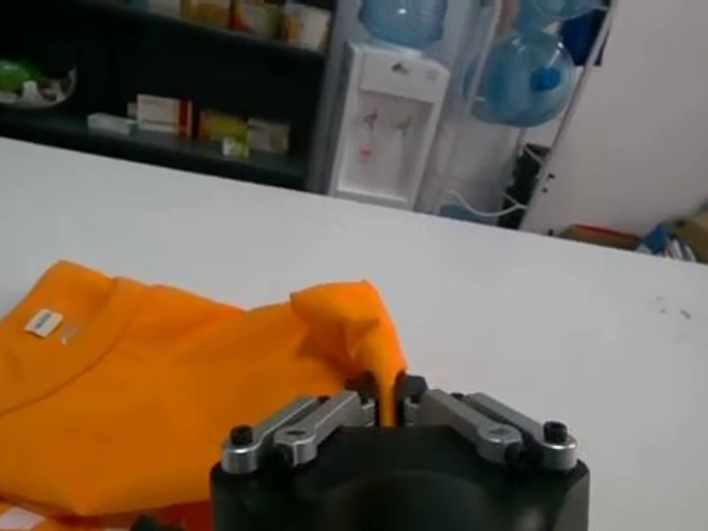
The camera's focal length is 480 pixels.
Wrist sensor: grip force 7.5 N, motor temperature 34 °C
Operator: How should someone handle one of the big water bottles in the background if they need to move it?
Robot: Lift with both hands, keeping it steady.
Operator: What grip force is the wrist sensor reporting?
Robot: The wrist sensor reports a grip force of 7.5 N.
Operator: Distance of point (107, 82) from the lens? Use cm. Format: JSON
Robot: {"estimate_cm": 167.1}
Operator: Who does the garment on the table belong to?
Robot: I can't tell from the photo who owns it.
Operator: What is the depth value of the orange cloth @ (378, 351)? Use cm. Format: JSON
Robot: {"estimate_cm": 24.2}
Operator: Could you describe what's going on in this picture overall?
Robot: A black and silver gripper is pinching part of an orange garment that lies on a white table. Behind the table there is a white water dispenser, some large blue water bottles on a rack, and dark shelves holding small boxes and packages.
